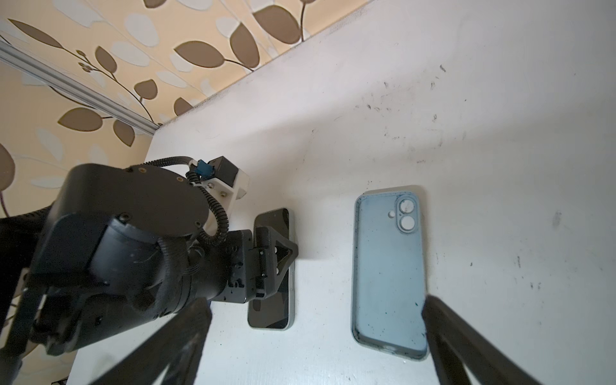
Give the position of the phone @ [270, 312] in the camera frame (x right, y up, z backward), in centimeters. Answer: (-5.6, -15.3, -28.6)
